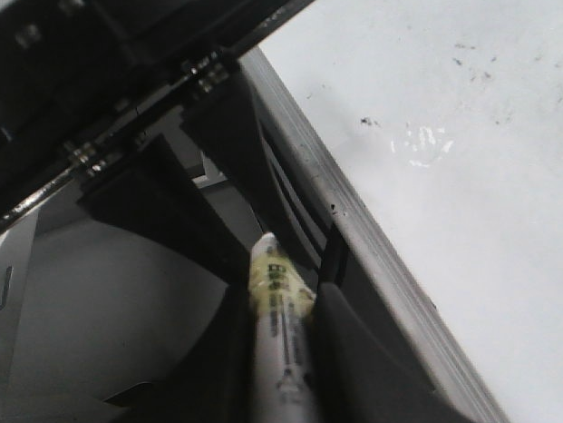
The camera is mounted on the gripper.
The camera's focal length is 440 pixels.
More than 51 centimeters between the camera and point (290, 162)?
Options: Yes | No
No
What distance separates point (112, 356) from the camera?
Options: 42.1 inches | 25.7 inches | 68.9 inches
42.1 inches
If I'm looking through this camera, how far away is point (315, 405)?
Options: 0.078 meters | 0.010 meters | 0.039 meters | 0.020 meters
0.078 meters
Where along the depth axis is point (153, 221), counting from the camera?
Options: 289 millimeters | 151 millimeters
151 millimeters
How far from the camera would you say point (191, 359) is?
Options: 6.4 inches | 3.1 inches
3.1 inches
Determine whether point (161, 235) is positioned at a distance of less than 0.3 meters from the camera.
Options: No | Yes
Yes
